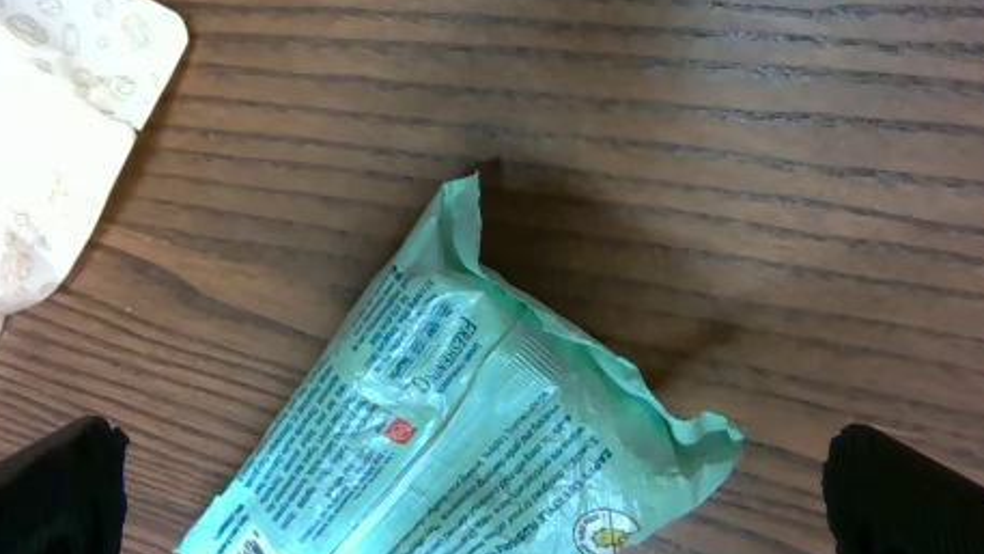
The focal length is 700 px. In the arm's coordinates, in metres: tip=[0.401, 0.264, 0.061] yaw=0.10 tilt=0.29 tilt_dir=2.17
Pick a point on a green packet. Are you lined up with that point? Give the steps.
Green packet: pixel (472, 455)
Going straight down, the gripper lands at: (521, 357)
Gap right in the picture ≈ -0.009 m
Gap up in the picture ≈ -0.020 m
Picture right, in the arm's axes = (cos(yaw), sin(yaw)) = (cos(0.10), sin(0.10)) = (0.995, 0.100)
Picture up, in the arm's axes = (-sin(yaw), cos(yaw)) = (-0.100, 0.995)
Move = gap right × picture right + gap up × picture up = -0.009 × (0.995, 0.100) + (-0.020) × (-0.100, 0.995) = (-0.007, -0.021) m
Goal = tip + move = (0.401, 0.264) + (-0.007, -0.021) = (0.394, 0.243) m
Distance to move = √((-0.007)² + (-0.021)²) = 0.022 m
Lined up (within 0.02 m)? 0.022 ≥ 0.02, so no
